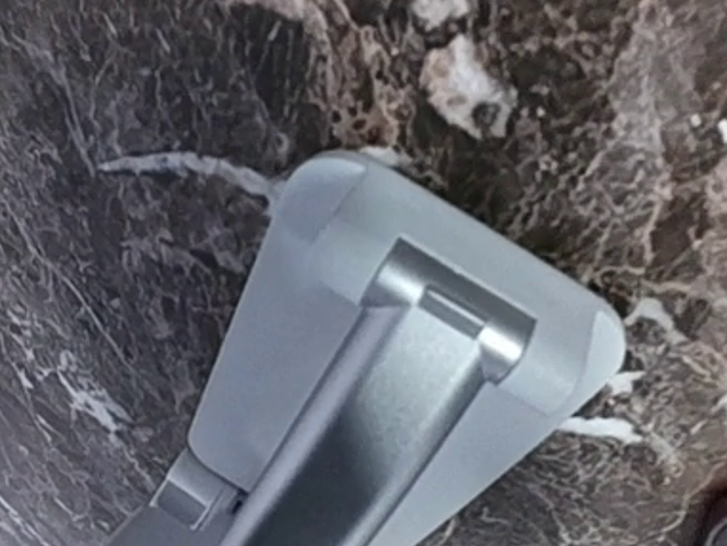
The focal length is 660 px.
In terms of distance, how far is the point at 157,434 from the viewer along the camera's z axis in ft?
0.63

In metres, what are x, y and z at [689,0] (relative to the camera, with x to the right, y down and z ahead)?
(0.046, -0.037, 0.078)

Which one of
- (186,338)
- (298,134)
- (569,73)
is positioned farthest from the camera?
(186,338)

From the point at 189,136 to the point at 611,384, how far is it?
95 millimetres

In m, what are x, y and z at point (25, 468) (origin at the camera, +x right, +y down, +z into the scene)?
(-0.152, 0.090, 0.262)

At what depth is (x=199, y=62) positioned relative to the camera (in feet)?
0.37

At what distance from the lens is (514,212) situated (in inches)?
4.23

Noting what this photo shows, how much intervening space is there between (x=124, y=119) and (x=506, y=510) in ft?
0.41

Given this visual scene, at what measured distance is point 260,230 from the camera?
0.13 metres

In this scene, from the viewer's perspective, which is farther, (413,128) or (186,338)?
(186,338)

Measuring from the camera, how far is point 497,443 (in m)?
0.13

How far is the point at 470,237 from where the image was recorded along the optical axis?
10.1 cm

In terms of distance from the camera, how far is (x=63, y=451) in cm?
23.1

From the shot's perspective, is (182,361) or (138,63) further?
(182,361)

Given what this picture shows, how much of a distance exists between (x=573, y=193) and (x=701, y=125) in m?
0.02

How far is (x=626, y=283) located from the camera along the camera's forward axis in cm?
10.7

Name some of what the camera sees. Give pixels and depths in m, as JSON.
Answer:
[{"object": "stand", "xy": [380, 401], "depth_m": 0.097}]

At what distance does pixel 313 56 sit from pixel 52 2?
60 millimetres
